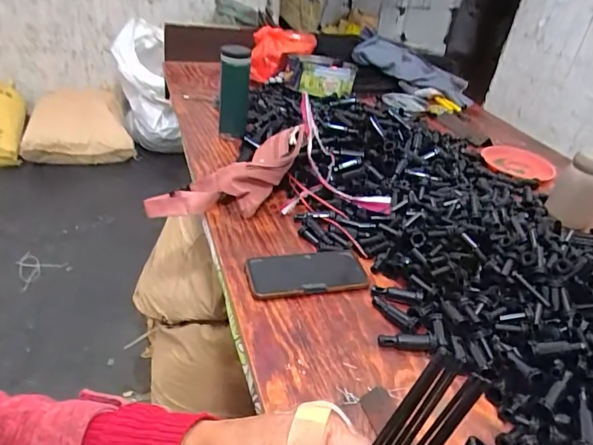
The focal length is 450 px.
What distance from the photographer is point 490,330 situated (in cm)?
55.0

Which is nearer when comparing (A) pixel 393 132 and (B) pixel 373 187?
(B) pixel 373 187

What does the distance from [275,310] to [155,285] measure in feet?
2.126

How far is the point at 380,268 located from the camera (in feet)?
2.154

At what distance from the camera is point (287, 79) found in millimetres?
1252

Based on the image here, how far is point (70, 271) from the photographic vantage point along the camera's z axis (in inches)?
69.16

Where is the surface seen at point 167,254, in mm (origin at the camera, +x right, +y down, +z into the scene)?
(-318, 78, 1105)

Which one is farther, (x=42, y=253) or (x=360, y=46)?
(x=42, y=253)

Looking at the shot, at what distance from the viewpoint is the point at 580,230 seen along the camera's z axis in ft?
2.838

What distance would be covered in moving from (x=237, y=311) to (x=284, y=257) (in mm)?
118

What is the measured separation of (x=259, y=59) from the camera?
1384mm

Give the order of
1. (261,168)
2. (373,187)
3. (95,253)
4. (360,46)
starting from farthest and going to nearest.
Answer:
(95,253)
(360,46)
(373,187)
(261,168)

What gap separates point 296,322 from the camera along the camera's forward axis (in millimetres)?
556

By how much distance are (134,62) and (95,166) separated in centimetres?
65.4

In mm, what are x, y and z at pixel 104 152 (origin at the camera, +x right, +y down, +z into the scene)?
(-1114, -405, 2620)

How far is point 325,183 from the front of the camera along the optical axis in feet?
2.629

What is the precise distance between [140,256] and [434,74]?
1.321 m

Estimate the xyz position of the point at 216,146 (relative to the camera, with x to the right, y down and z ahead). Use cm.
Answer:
(-17.0, -16.3, 96.2)

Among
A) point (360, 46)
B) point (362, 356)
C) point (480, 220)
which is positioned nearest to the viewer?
point (362, 356)

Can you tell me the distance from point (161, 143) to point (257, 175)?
2117mm

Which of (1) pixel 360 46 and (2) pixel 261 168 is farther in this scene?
(1) pixel 360 46

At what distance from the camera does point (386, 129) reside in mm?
964

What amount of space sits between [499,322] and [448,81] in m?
1.240
